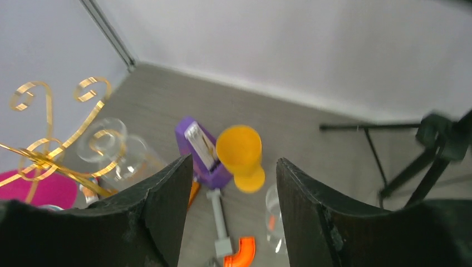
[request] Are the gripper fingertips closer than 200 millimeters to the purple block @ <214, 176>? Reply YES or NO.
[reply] NO
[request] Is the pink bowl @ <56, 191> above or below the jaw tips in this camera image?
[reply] below
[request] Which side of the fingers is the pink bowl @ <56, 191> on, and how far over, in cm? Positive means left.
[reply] 29.3
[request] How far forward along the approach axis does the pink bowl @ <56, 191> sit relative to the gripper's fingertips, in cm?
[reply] 9.2
